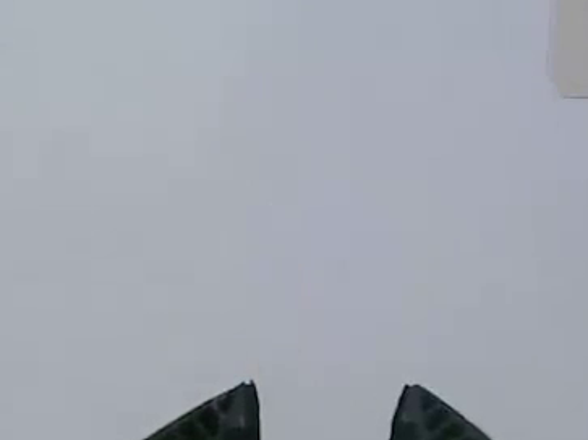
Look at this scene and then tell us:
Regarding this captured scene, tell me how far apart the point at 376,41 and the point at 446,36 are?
3.5 cm

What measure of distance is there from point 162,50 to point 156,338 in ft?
0.557

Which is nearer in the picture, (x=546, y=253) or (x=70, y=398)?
(x=546, y=253)

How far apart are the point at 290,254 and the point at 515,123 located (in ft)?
0.451

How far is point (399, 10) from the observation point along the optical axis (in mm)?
381

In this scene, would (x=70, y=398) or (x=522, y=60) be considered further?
(x=70, y=398)

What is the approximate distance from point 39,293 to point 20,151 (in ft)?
0.294

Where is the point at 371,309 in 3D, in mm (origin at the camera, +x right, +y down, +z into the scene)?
(43, 49, 401)

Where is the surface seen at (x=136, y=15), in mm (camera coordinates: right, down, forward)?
(-89, -116, 423)

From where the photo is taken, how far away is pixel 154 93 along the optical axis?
1.393ft

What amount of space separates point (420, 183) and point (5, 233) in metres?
0.262

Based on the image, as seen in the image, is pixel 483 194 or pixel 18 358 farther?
pixel 18 358

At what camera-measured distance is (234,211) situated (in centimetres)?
41.8

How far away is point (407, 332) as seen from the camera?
0.397 m

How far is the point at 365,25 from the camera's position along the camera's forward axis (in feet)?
1.268

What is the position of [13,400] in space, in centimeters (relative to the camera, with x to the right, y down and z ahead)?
(-18.4, 11.8, 47.9)

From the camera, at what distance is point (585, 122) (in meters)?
0.362

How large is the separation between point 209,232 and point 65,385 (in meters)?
0.145

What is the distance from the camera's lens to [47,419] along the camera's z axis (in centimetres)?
47.3

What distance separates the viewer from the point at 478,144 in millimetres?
376

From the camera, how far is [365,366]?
0.406 m
